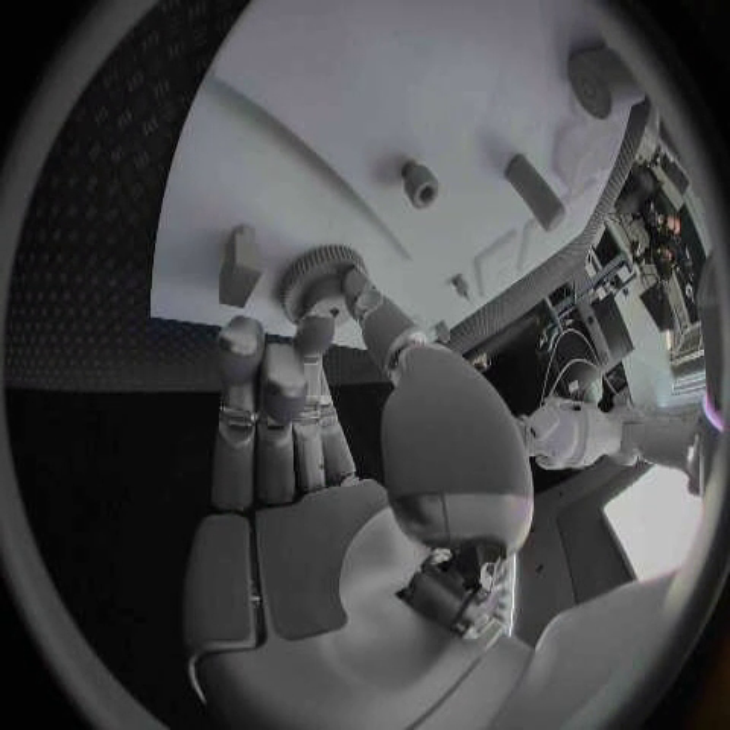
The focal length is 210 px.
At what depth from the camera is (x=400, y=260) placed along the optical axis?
5.73 inches

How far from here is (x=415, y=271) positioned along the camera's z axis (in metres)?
0.163

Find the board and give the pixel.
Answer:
(380, 92)

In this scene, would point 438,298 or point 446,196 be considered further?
point 438,298

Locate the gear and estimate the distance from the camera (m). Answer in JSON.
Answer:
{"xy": [312, 277], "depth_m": 0.111}

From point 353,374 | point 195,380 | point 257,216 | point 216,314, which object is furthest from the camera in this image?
point 353,374

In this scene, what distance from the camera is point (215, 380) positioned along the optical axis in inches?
7.49

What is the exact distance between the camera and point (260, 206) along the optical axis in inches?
2.91

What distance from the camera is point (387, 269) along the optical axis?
5.89 inches

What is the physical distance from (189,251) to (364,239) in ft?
0.317

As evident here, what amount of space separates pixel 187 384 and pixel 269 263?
0.516 ft

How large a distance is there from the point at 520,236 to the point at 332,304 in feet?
0.680

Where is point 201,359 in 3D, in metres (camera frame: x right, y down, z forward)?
(-0.139, -0.004, 0.150)

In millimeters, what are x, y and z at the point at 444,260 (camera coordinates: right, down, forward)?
(75, -72, 160)

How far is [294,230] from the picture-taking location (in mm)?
93

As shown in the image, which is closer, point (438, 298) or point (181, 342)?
point (181, 342)

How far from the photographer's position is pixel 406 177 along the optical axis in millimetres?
68

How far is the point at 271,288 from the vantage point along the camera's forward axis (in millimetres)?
121

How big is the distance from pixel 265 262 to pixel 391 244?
0.262 feet
